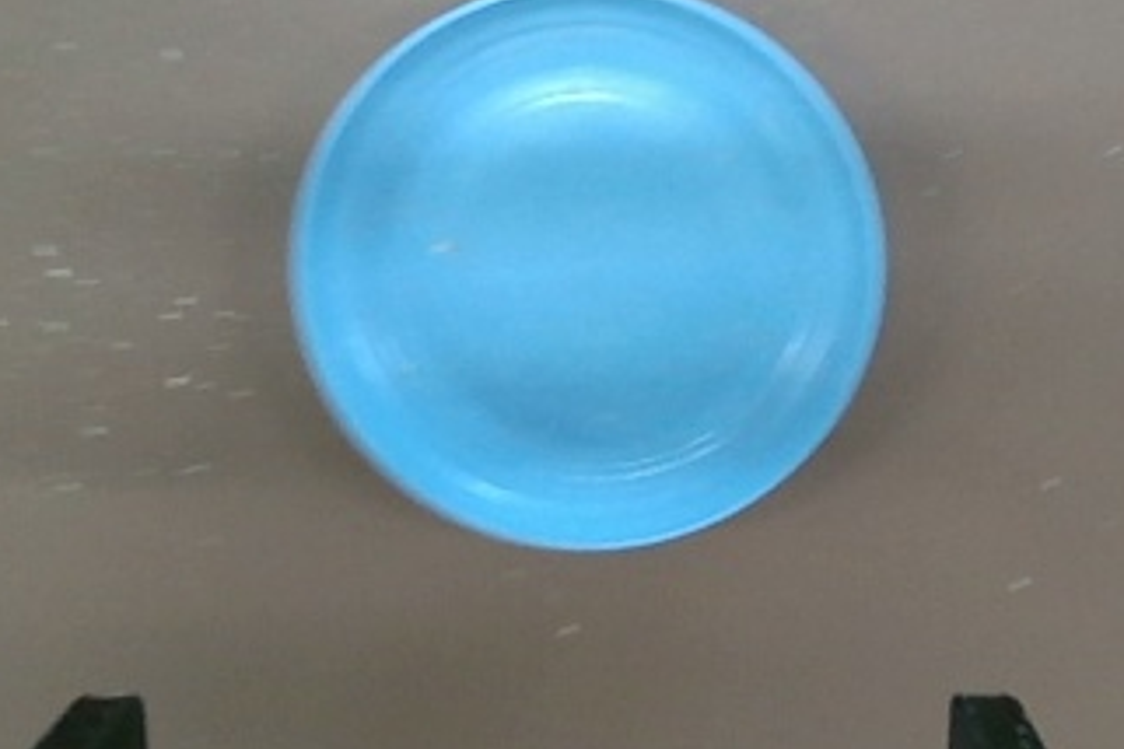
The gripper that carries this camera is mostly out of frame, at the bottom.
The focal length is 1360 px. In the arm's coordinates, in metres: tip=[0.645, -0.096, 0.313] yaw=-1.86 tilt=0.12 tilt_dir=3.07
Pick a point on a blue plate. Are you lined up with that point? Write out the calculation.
Blue plate: at (593, 222)
Going straight down, the gripper lands at: (585, 204)
Error right in the image ≈ 0.002 m
Error up in the image ≈ -0.006 m
Image right, in the arm's axes = (cos(yaw), sin(yaw)) = (cos(-1.86), sin(-1.86)) = (-0.285, -0.958)
Image up, in the arm's axes = (-sin(yaw), cos(yaw)) = (0.958, -0.285)
Move = error right * image right + error up * image up = 0.002 * (-0.285, -0.958) + (-0.006) * (0.958, -0.285) = (-0.006, 0.000) m
Target = tip + move = (0.645, -0.096) + (-0.006, 0.000) = (0.639, -0.096) m
Length of the move = sqrt((-0.006)^2 + 0.000^2) = 0.006 m
Lined up (within 0.02 m)? 0.006 < 0.02, so yes
